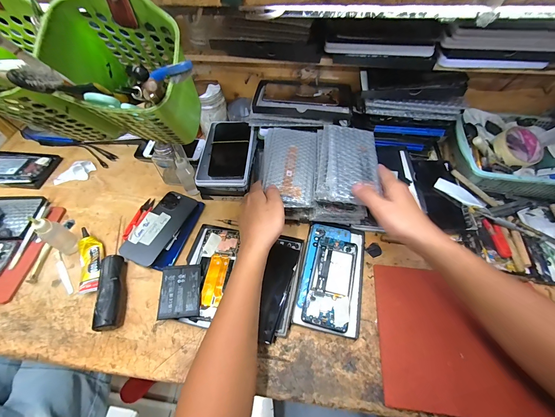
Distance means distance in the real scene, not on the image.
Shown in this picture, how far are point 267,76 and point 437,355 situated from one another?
589 mm

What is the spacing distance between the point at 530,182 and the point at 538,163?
9.9 centimetres

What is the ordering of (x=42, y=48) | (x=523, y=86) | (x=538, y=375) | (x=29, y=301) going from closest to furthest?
(x=42, y=48), (x=538, y=375), (x=29, y=301), (x=523, y=86)

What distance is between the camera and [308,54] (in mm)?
465

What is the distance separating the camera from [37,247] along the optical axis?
496 mm

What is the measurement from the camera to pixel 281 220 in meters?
0.398

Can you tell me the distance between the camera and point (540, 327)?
0.967 feet

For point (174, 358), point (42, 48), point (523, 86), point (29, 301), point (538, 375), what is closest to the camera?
point (42, 48)

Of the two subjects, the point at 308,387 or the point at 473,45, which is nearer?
the point at 308,387

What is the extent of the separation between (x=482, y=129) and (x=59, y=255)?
0.868 metres

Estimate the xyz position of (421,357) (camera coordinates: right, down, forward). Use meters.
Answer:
(0.205, 0.211, 0.376)

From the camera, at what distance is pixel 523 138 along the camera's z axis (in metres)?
0.539

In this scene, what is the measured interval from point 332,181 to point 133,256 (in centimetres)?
37.7

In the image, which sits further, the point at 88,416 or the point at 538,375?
the point at 88,416

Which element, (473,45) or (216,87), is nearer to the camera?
(473,45)

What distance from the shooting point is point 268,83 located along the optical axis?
1.867ft

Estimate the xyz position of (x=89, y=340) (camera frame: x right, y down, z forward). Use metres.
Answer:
(-0.294, 0.206, 0.415)

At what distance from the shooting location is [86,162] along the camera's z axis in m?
0.622

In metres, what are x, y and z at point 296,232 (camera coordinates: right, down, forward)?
(0.036, 0.046, 0.513)

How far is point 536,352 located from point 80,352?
60.1cm

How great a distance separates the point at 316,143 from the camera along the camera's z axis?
20.16 inches

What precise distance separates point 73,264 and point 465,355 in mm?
662

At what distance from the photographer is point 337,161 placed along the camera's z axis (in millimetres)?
457
